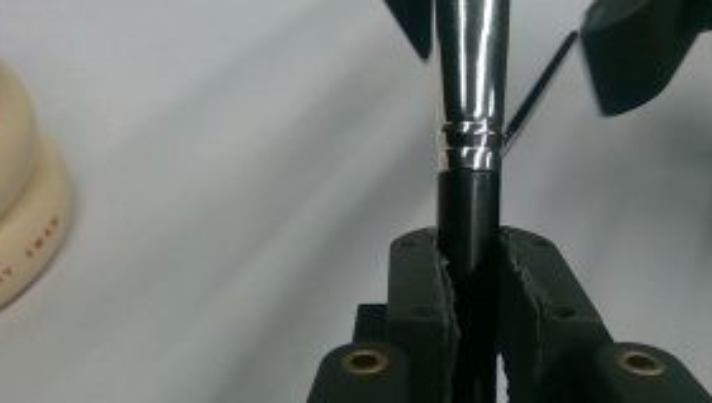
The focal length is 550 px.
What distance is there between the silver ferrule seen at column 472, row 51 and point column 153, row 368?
16.5 cm

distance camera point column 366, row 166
26.9 cm

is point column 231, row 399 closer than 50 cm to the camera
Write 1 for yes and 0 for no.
1

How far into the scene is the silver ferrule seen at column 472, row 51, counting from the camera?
9.3 cm

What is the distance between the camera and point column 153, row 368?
20.1 cm

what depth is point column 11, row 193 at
18.9 cm

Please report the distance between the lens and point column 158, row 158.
26.1 cm

